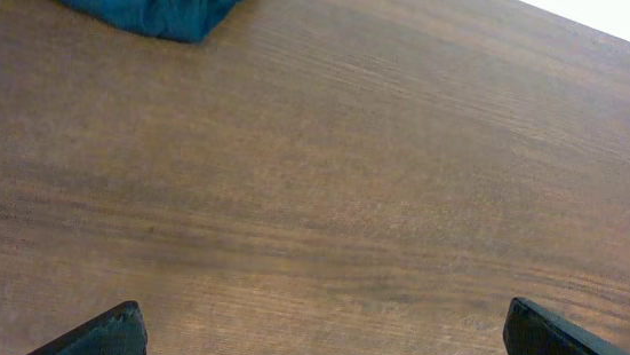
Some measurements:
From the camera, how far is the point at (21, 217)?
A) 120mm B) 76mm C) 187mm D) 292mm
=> C
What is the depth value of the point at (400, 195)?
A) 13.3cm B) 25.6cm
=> B
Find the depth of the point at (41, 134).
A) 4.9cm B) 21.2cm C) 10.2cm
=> B
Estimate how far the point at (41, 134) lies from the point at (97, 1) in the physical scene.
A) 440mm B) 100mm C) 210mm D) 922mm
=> B
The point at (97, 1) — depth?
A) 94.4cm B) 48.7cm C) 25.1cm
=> C
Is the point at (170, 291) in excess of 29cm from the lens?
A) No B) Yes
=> A
